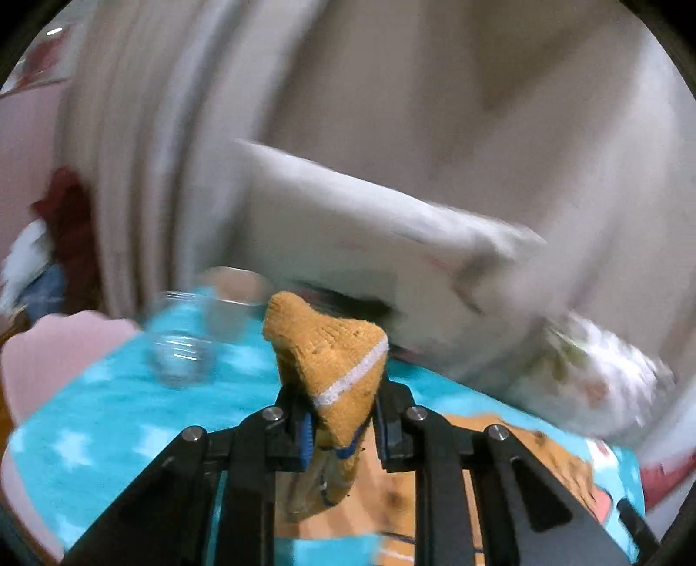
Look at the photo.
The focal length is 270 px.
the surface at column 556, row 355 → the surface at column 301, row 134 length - 514 millimeters.
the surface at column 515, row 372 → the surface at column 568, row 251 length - 230 millimeters.
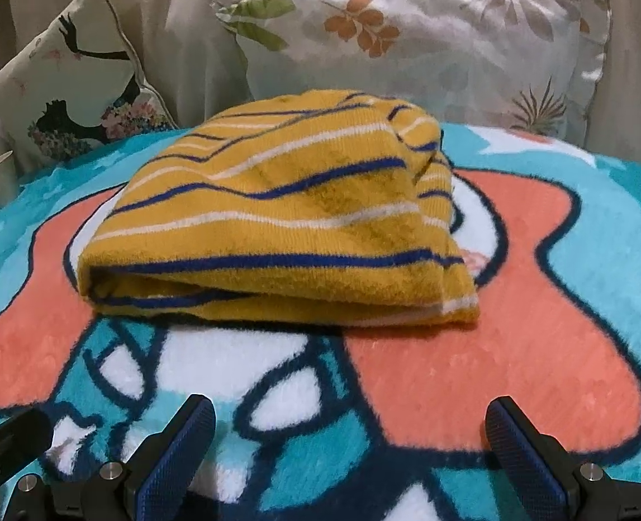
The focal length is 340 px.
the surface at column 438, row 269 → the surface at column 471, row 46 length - 317 millimeters.
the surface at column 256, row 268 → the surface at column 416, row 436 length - 90 millimeters.
